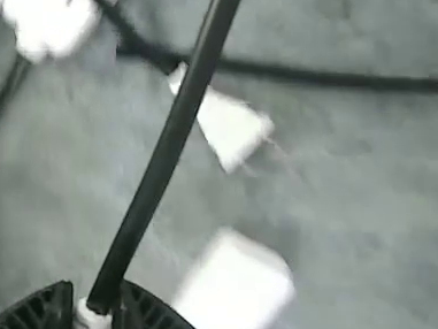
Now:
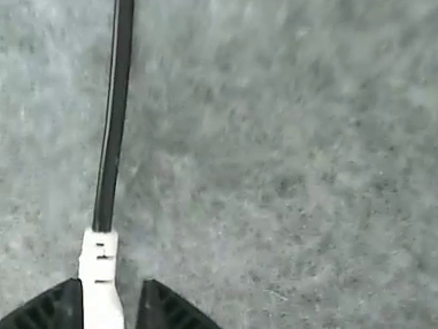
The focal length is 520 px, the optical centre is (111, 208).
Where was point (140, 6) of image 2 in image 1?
out of view
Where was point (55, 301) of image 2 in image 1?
on the gripper
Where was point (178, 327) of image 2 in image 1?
on the gripper
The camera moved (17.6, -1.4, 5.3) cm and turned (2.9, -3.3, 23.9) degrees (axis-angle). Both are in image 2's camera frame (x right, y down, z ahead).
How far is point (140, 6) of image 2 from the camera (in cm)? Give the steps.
Same point in image 1: out of view, so can't triangulate
Estimated depth: about 14.4 cm
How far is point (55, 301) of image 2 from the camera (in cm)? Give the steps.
Same point in image 1: it moves with the camera, so can't triangulate
Estimated depth: about 12.1 cm
